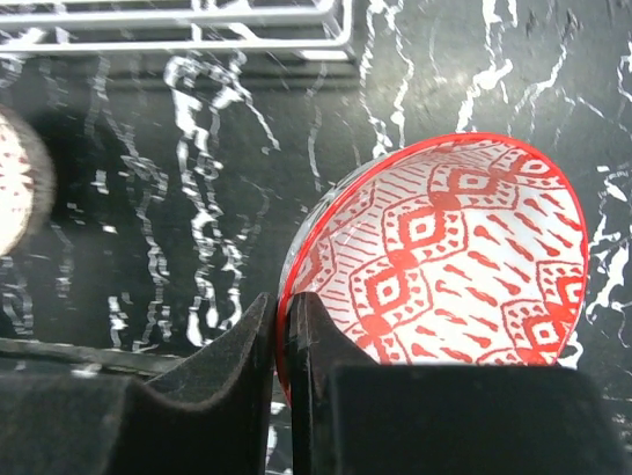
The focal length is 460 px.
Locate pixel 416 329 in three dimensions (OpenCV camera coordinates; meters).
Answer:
(0.042, 0.038, 0.189)

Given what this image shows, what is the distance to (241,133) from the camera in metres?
0.30

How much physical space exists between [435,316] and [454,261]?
0.080ft

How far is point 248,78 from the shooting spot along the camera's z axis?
11.71 inches

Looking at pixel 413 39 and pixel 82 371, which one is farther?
pixel 82 371

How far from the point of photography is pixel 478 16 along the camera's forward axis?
0.881 feet

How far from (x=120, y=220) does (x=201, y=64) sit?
126mm

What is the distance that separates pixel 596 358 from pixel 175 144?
1.030 ft

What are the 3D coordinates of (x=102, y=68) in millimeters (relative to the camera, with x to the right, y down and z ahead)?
(-147, -116, 313)

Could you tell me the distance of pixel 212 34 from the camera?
0.973 feet

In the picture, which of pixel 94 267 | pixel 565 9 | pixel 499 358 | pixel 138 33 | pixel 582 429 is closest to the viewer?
pixel 582 429

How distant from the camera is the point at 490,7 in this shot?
0.27m

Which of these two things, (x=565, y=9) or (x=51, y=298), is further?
(x=51, y=298)

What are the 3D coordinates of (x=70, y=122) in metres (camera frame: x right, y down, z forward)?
(-0.176, -0.083, 0.324)

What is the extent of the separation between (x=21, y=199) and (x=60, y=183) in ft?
0.10

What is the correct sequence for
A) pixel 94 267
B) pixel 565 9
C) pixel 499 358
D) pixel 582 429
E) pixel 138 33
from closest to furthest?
pixel 582 429 < pixel 499 358 < pixel 565 9 < pixel 138 33 < pixel 94 267

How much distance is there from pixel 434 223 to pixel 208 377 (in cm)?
12.9

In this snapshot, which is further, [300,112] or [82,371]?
[82,371]

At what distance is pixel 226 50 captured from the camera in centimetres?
29.7

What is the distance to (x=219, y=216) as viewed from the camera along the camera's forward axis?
318 millimetres

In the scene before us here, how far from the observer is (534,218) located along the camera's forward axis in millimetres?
173

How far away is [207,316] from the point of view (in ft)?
1.09

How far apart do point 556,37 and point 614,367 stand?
0.683 ft
